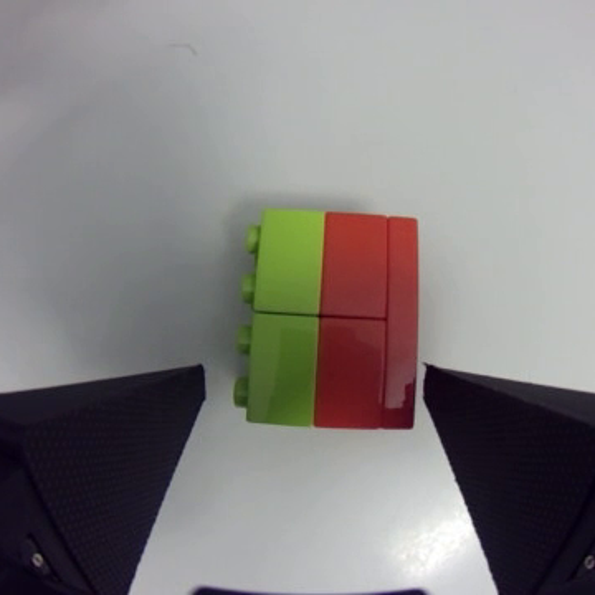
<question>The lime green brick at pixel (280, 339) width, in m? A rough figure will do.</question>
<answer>0.02 meters</answer>
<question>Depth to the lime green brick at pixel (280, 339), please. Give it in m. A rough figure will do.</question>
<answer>0.10 meters</answer>
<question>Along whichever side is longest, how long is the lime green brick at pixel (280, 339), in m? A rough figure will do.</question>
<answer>0.03 meters</answer>
